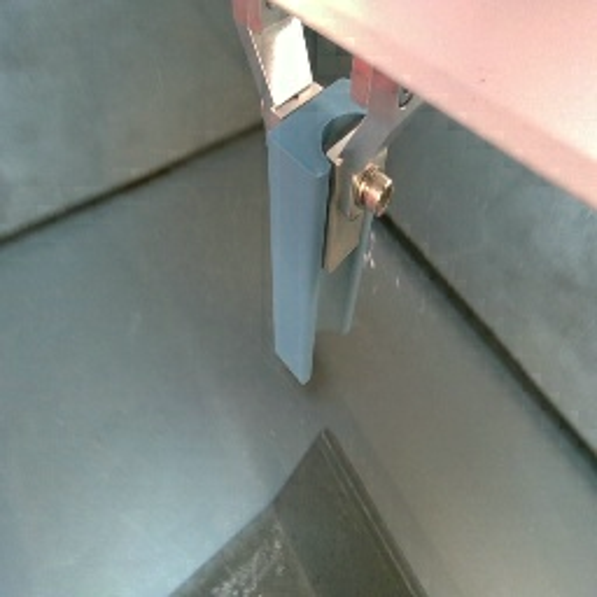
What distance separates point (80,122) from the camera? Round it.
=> 0.26 meters
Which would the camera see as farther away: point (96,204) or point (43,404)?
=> Point (96,204)
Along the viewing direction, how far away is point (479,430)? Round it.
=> 0.20 meters
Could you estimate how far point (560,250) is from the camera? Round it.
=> 0.20 meters
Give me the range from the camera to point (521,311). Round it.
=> 0.21 meters
